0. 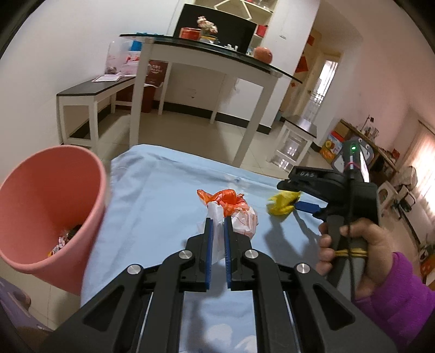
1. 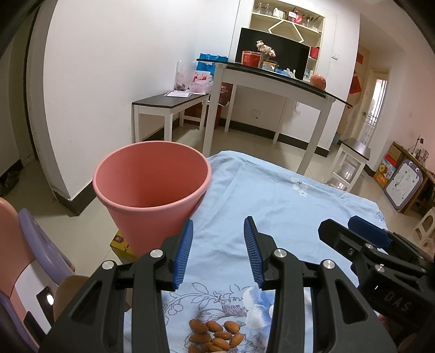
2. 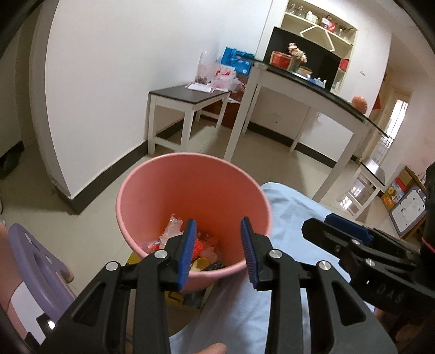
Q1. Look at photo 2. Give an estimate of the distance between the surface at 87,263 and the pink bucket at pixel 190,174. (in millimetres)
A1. 627 mm

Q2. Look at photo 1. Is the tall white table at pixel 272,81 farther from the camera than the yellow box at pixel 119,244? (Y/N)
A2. Y

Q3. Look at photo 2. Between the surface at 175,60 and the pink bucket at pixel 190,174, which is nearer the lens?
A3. The pink bucket at pixel 190,174

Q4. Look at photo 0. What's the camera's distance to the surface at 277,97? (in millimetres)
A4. 1872 mm

